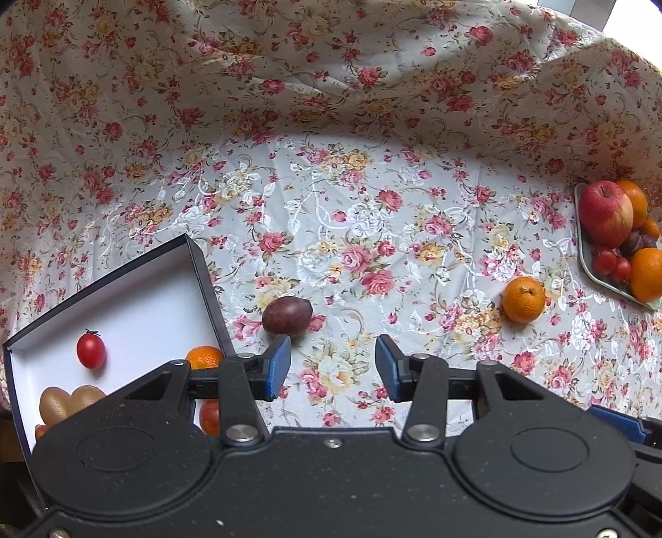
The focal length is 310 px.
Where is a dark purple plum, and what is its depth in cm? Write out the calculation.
Pixel: (287, 315)
Endpoints: (263, 311), (311, 320)
Span in the image = sqrt((311 - 263)^2 + (320 - 311)^2) = 49 px
Real span: about 3.9 cm
Distance = focal length * real span / span in the image = 310 * 3.9 / 49 = 24.7 cm
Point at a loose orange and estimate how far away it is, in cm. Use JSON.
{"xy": [524, 299], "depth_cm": 23.1}
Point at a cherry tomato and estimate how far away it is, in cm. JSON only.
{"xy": [90, 351], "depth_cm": 22.1}
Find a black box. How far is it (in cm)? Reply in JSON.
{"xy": [136, 298], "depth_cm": 26.3}
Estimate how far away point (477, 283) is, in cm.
27.0
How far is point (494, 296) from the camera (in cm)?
26.4
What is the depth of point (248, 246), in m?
0.289
